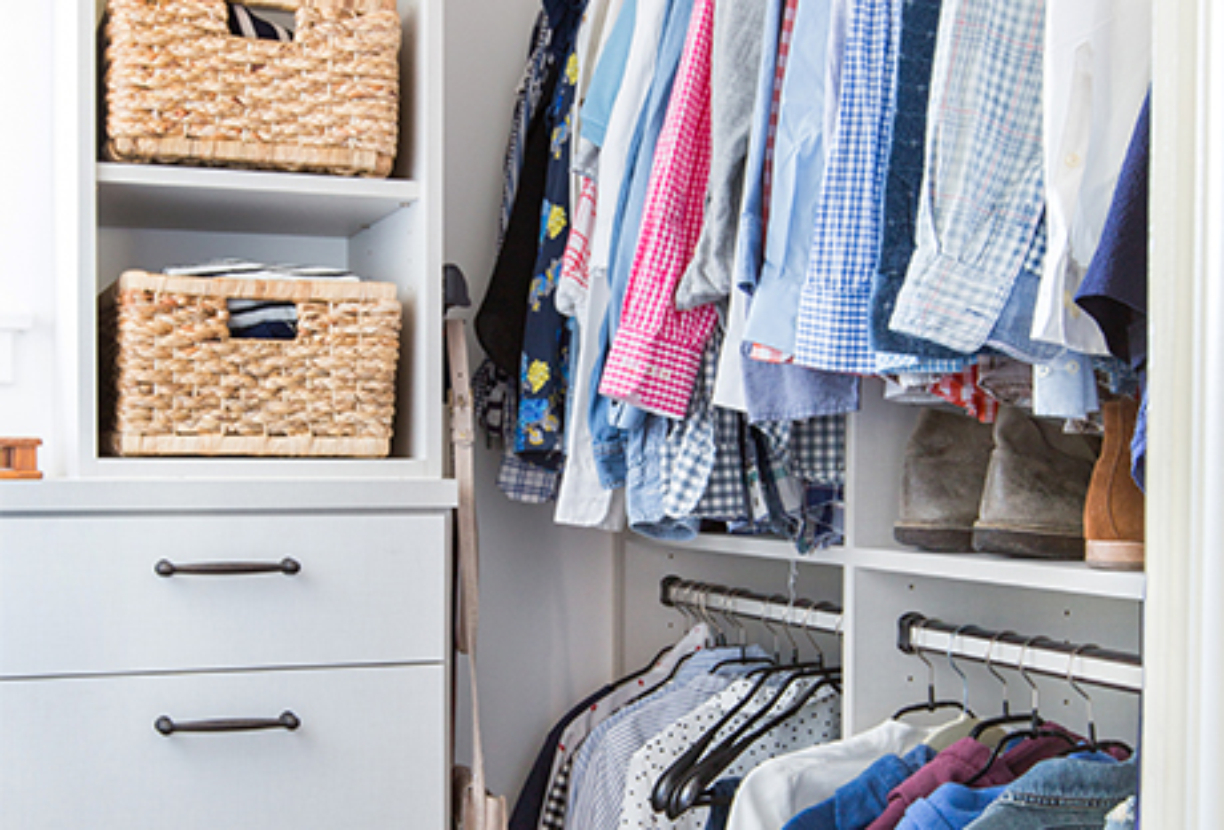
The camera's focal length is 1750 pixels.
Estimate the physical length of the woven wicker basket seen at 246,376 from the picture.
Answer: 0.43m
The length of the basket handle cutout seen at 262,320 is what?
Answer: 0.10m
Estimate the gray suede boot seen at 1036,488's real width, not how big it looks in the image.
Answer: 0.13m
